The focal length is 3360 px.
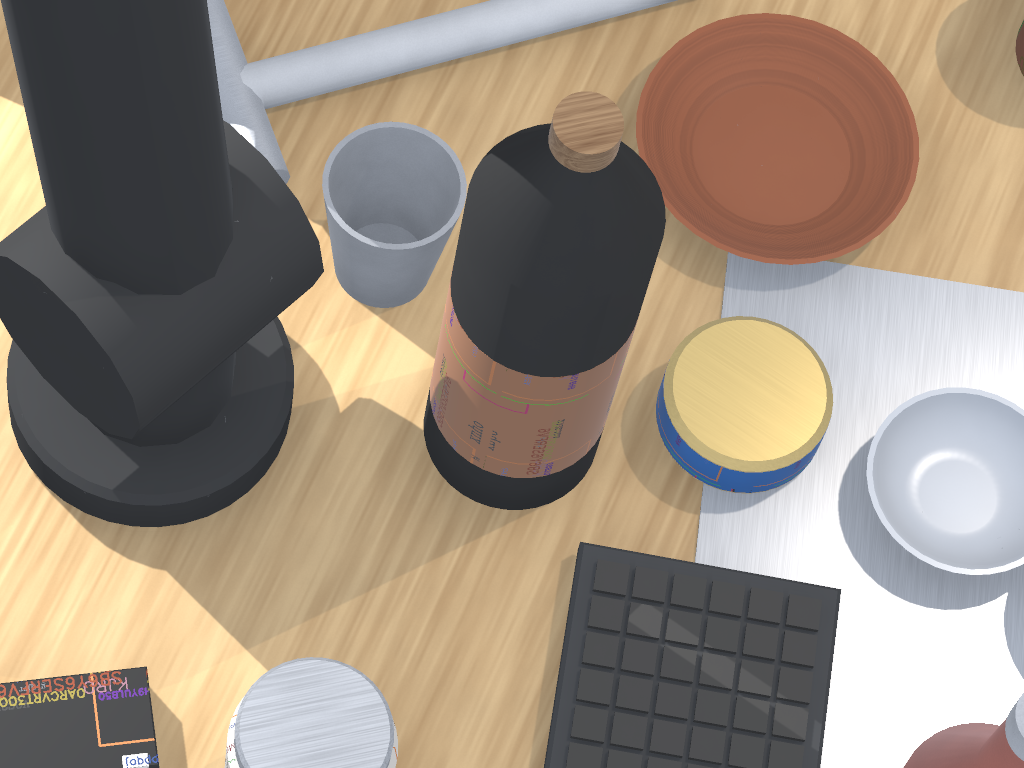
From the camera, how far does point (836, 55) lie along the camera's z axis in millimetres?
1766

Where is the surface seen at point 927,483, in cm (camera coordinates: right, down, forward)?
(20.8, 5.0, 168.1)

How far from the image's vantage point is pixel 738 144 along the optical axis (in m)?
1.753

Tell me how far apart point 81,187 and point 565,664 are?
14.14 inches

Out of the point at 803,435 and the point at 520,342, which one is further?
the point at 803,435

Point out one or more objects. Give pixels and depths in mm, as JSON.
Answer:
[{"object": "can", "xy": [744, 404], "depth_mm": 1655}, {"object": "bowl", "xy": [952, 480], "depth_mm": 1683}]

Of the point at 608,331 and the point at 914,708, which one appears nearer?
the point at 608,331

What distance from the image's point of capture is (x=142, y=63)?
133.8 cm

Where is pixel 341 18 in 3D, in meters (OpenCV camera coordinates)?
(-0.090, -0.192, 1.767)

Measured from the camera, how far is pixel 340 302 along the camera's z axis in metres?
1.697

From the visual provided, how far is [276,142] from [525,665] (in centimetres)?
30.0

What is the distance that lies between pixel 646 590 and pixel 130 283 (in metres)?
0.315

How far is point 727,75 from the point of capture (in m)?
1.765

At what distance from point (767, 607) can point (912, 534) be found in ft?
0.292

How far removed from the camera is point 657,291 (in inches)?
67.63

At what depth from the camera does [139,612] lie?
63.60 inches

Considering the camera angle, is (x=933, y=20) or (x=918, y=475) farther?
(x=933, y=20)

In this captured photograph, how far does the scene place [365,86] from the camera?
175.1 cm
